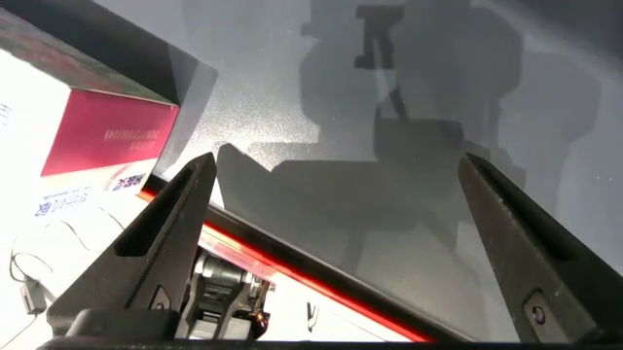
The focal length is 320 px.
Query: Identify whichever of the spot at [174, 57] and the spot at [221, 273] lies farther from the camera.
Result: The spot at [221, 273], I'd say.
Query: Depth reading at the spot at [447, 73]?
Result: It's 138 millimeters away.
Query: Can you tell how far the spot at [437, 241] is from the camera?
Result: Roughly 153 millimeters from the viewpoint.
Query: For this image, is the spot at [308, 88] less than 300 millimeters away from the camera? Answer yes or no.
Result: yes
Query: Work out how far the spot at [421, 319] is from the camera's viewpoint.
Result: Roughly 158 millimeters from the viewpoint.
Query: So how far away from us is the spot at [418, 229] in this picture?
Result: 152 millimeters, roughly.
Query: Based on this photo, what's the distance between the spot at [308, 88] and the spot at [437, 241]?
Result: ~94 millimeters
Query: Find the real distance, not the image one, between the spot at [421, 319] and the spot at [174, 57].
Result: Close to 169 millimeters.
